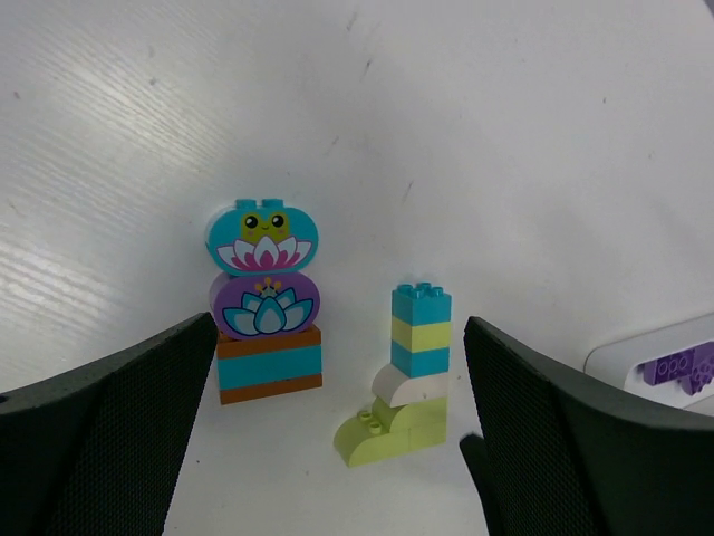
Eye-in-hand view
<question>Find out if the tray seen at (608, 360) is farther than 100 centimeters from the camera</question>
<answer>no</answer>
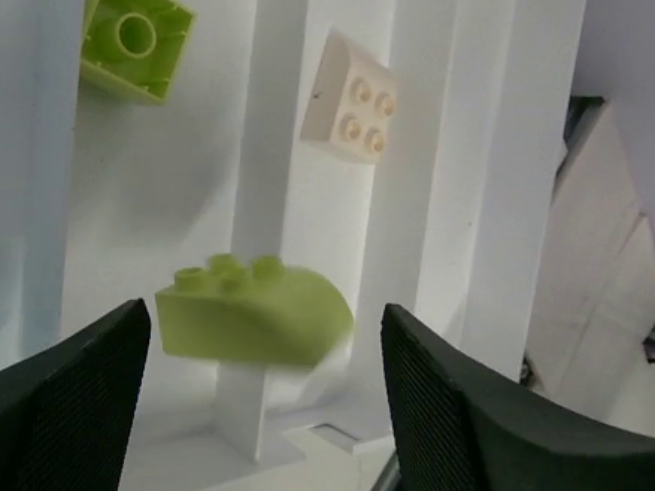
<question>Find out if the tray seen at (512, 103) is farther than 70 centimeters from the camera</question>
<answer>no</answer>
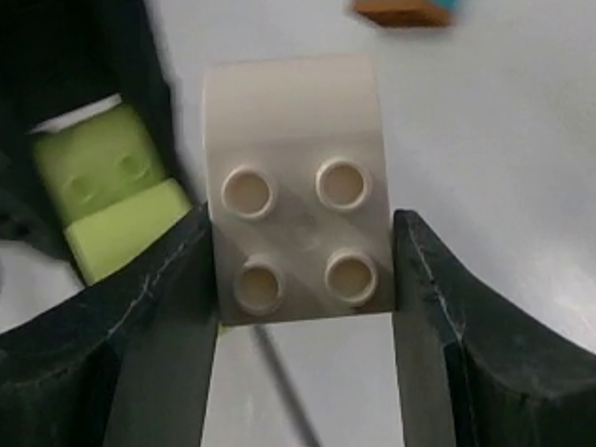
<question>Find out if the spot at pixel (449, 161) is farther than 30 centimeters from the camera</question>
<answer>yes</answer>
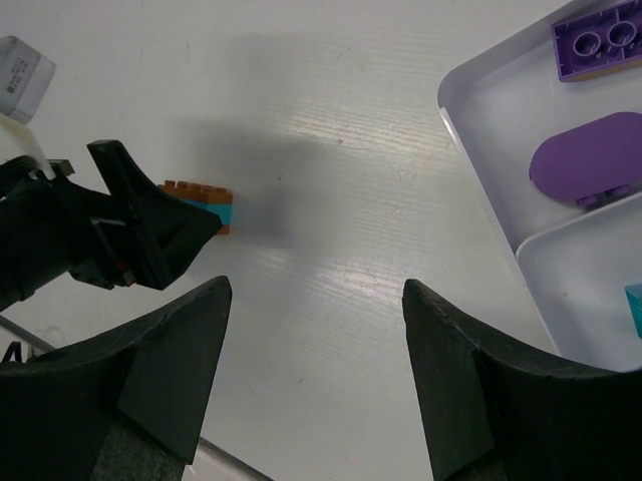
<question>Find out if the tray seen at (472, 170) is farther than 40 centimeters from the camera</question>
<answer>no</answer>
